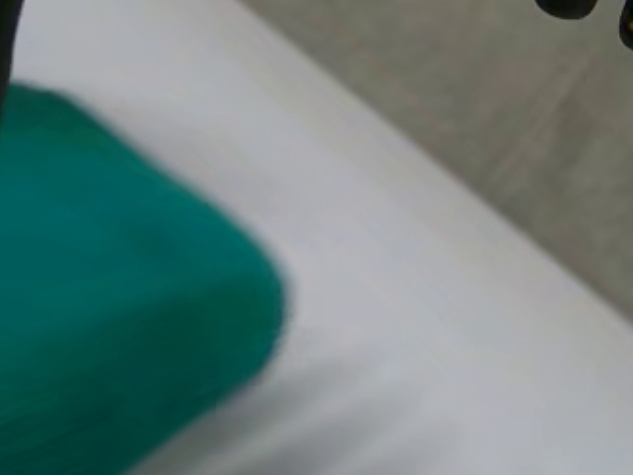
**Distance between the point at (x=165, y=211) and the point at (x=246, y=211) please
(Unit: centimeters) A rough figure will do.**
Approx. 14 cm

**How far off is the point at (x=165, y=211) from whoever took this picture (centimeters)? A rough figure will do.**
Approx. 29 cm

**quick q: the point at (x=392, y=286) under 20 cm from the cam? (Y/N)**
N

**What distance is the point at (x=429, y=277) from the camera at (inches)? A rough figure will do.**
Approx. 19 in

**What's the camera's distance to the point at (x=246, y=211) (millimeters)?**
Approx. 423 mm

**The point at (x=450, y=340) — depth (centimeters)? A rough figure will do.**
Approx. 43 cm

